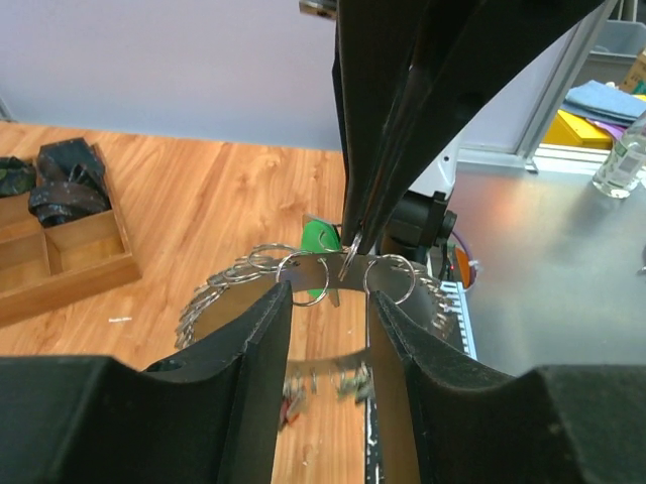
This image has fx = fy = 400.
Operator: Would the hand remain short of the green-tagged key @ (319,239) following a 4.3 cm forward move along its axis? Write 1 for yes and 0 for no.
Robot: 0
